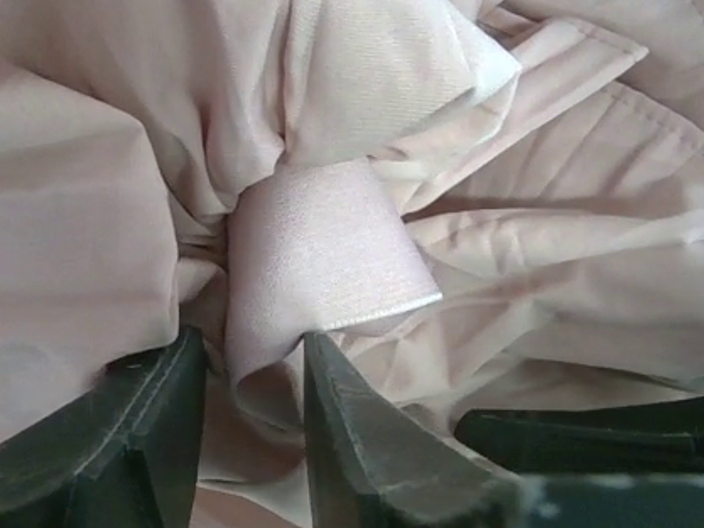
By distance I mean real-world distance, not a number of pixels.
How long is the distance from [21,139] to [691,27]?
0.19 meters

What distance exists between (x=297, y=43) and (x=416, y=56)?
0.02 meters

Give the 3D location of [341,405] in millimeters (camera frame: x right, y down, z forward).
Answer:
(-2, 19, 99)

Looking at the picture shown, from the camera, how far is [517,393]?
0.26 metres

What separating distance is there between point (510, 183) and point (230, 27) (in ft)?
0.42

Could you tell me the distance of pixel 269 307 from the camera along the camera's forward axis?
0.450ft

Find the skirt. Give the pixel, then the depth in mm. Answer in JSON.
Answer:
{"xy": [314, 262], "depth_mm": 139}

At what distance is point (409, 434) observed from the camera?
0.297 ft

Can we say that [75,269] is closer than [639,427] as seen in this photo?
Yes

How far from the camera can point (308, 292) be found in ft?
0.45

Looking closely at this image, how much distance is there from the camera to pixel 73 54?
0.13 meters

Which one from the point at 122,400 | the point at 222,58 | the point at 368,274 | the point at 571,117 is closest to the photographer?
the point at 122,400

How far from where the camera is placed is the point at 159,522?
10.0 cm

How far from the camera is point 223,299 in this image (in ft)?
0.48

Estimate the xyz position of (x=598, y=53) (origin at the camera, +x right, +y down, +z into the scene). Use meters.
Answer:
(0.070, -0.061, 0.219)

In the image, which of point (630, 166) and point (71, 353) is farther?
point (630, 166)

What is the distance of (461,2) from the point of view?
19.8cm
